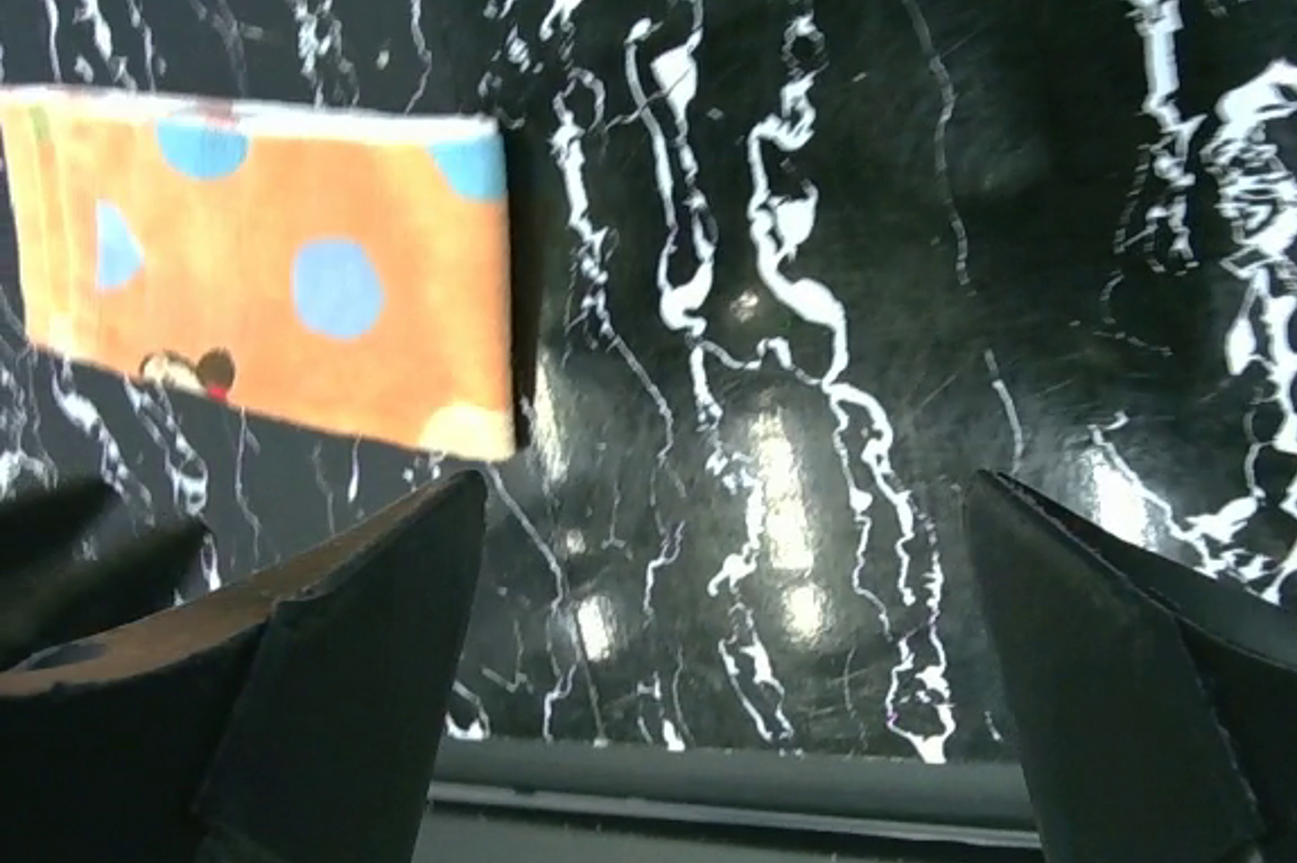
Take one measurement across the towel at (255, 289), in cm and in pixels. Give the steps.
Real size ≈ 12.6 cm
Edge pixels: (246, 408), (270, 104)
Size in the image = √((270 − 246)² + (408 − 104)²) = 305 px
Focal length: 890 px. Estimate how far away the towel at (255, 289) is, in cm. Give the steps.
Distance from the camera = focal length × real size / size in the image = 890 × 12.6 / 305 = 36.8 cm
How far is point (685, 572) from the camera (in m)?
0.34
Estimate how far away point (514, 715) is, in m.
0.39
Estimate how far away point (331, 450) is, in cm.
38.9
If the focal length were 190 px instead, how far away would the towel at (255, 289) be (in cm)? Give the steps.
Distance from the camera = focal length × real size / size in the image = 190 × 12.6 / 305 = 7.8 cm
